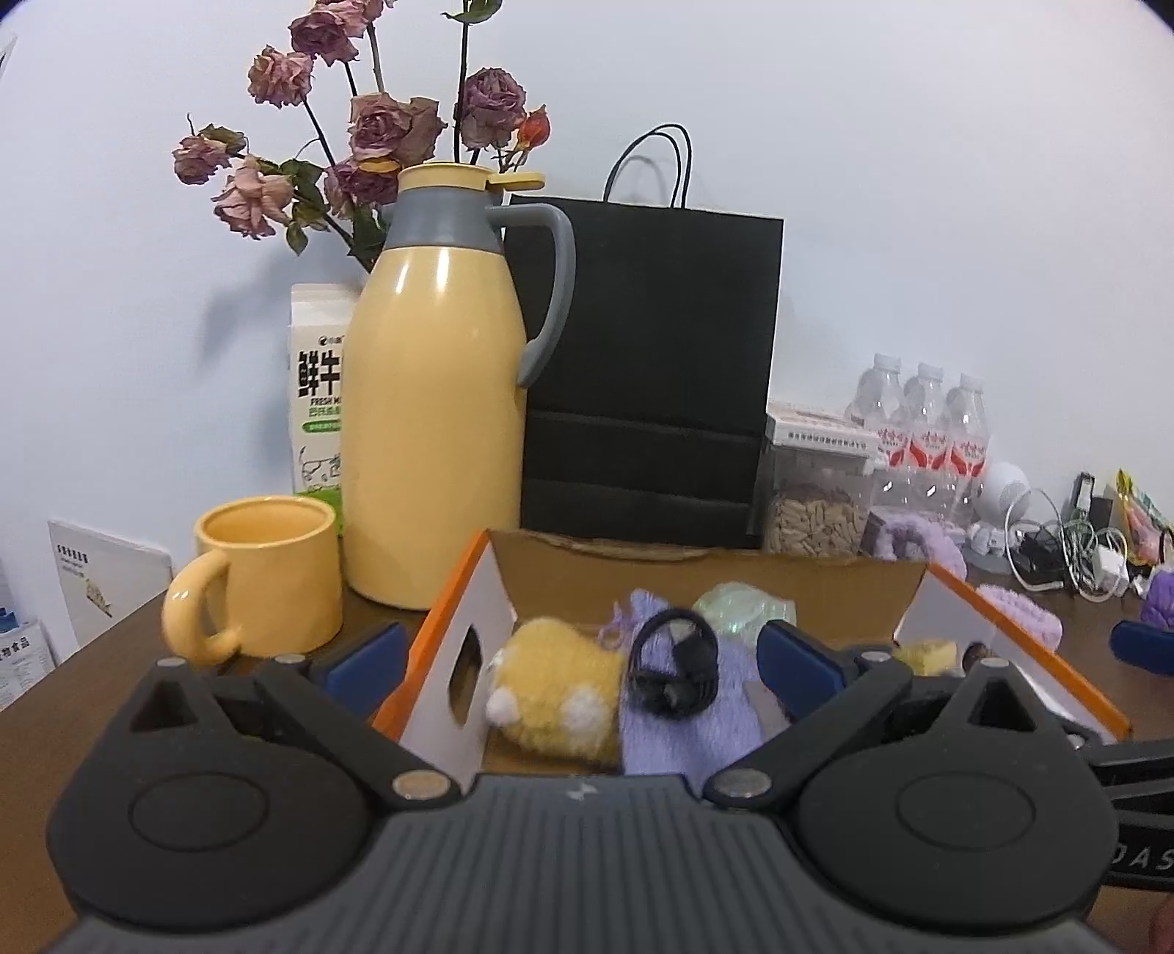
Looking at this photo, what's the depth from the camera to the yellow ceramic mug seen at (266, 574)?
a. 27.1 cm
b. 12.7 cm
a
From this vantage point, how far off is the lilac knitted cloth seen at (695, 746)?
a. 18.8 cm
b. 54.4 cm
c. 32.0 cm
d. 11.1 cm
a
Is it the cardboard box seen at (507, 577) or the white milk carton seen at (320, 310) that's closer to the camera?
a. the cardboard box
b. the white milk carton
a
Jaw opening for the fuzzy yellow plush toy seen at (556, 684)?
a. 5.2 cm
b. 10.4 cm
a
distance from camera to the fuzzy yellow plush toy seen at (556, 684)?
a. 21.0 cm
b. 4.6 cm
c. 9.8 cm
a
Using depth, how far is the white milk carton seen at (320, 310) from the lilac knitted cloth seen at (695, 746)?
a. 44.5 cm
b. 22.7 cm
a
